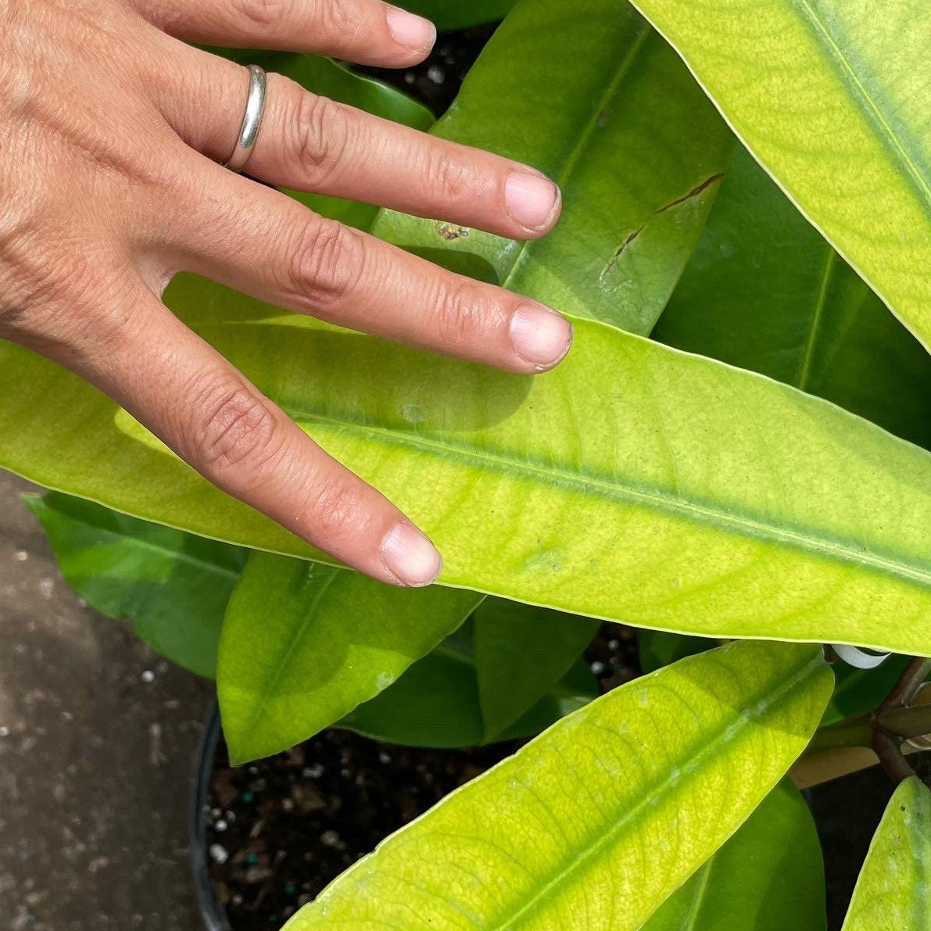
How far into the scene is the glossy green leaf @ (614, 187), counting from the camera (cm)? 33.4 cm.
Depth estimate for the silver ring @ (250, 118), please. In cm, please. 32.7 cm.
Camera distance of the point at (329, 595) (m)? 0.346 m.
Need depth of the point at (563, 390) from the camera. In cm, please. 30.7 cm.
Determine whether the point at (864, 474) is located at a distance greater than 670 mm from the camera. No.
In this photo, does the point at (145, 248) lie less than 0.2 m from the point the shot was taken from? No.
